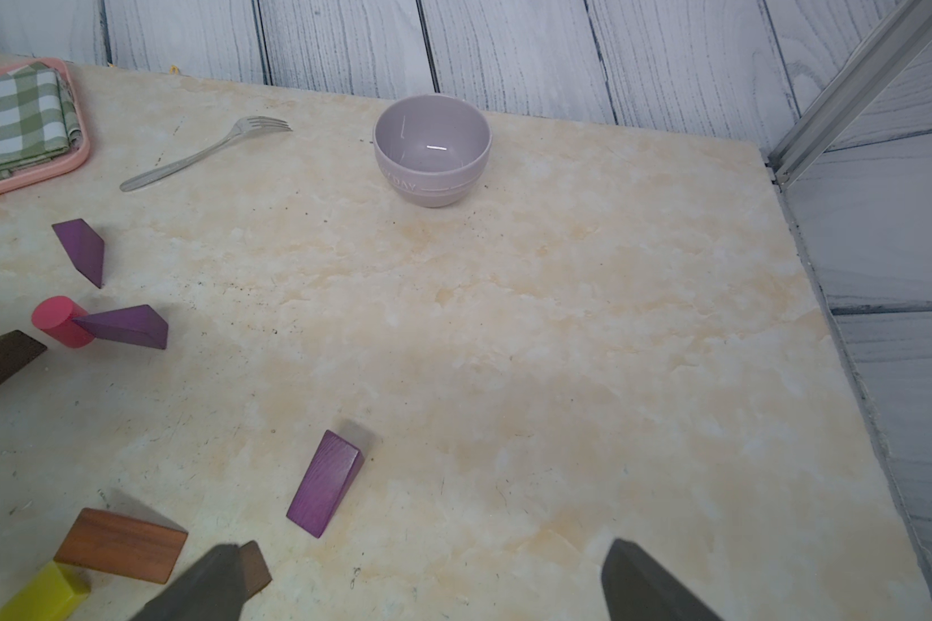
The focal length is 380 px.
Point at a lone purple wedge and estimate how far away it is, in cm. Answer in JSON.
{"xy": [328, 482], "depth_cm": 26.4}
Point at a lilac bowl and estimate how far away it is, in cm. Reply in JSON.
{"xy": [432, 152], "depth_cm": 40.4}
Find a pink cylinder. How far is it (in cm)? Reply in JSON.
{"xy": [59, 321], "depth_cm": 29.8}
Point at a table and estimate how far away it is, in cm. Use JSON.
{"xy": [595, 325], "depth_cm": 34.1}
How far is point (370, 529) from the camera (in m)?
0.265
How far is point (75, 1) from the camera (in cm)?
48.1
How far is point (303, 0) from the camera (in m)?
0.453
